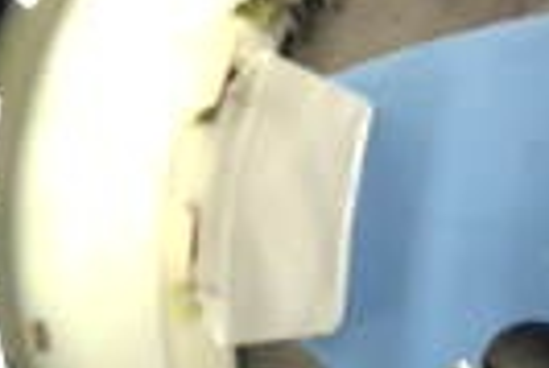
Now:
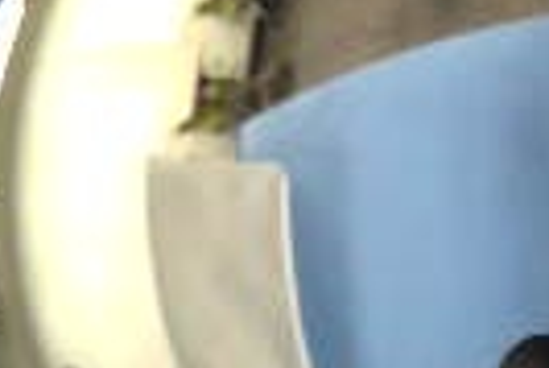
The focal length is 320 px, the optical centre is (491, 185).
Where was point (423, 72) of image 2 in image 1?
[515, 28]
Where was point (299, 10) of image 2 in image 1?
[330, 30]
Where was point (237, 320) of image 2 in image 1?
[297, 211]
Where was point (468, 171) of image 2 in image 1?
[546, 75]
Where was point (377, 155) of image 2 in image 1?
[473, 76]
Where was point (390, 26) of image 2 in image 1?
hidden
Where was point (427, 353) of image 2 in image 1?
[497, 206]
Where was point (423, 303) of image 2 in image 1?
[500, 166]
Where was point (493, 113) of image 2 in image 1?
out of view
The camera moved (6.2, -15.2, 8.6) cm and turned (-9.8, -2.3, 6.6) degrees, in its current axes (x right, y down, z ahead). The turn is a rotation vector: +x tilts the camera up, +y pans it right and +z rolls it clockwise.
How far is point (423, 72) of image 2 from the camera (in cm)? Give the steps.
Same point in image 1: (515, 28)
Lens distortion: too large to triangulate
Depth ≈ 20.9 cm
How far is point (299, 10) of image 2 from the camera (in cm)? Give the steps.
Same point in image 1: (330, 30)
Lens distortion: too large to triangulate
Depth ≈ 183.4 cm
